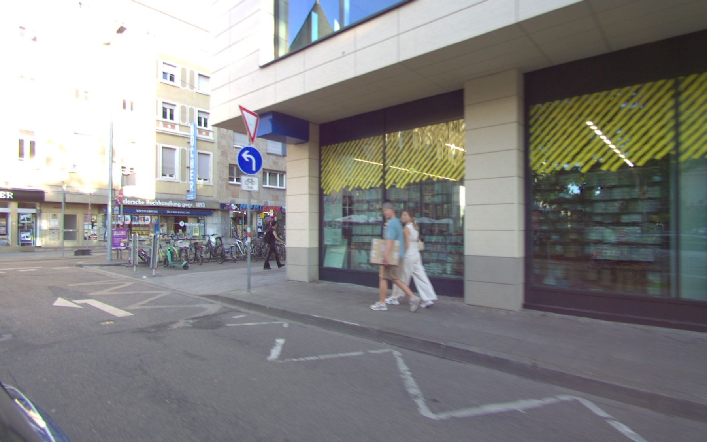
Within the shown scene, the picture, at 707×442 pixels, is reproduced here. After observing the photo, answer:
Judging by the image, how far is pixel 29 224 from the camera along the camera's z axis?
984 inches

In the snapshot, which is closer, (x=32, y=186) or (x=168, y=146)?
(x=32, y=186)

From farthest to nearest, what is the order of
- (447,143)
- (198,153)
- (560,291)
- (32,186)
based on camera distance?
(198,153)
(32,186)
(447,143)
(560,291)

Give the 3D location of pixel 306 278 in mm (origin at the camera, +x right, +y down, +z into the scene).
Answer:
(-1140, 1354, 9485)

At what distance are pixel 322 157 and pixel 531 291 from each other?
18.3ft

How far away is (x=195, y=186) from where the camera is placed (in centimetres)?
3081

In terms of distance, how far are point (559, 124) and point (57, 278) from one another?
43.6 feet

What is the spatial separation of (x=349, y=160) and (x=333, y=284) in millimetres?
2770

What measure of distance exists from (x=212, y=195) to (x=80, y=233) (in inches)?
383

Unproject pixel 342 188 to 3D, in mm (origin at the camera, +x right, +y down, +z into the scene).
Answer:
(-274, -750, 9498)

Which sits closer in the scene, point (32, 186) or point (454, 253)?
point (454, 253)

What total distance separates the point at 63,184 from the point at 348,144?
2449cm

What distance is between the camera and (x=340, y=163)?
928 cm

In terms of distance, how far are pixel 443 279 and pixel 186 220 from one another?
33.2 m

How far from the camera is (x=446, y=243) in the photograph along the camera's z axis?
47.7m

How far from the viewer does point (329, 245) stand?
9.80m

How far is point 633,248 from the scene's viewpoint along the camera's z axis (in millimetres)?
10977

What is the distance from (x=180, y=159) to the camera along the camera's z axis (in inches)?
1227

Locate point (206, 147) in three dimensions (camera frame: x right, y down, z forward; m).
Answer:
(-12.16, -5.92, 32.75)

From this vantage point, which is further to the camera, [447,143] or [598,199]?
[447,143]

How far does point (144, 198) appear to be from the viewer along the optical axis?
2893 centimetres

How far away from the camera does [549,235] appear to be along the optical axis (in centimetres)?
635

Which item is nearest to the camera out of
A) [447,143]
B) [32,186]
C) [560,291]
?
[560,291]
